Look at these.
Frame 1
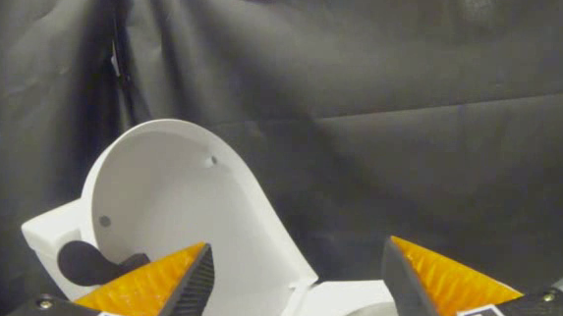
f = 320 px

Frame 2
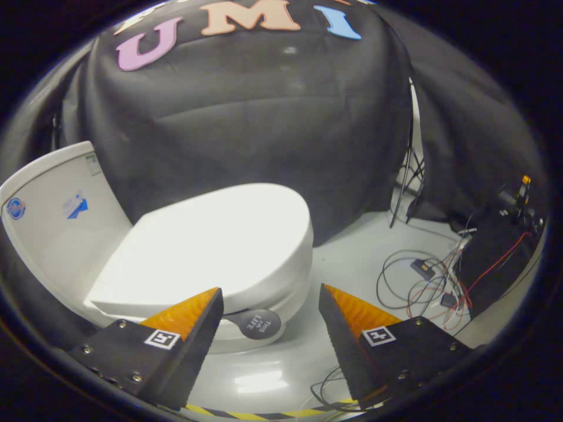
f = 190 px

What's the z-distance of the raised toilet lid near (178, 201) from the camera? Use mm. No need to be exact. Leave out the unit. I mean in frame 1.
413
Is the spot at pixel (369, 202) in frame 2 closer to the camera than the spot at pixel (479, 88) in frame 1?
Nope
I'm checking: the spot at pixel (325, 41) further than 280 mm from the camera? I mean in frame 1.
Yep
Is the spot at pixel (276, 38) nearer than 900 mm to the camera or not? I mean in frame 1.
Yep
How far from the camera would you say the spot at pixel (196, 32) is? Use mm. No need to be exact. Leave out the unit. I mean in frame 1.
748
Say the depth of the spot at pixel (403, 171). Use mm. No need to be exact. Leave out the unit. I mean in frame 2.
842
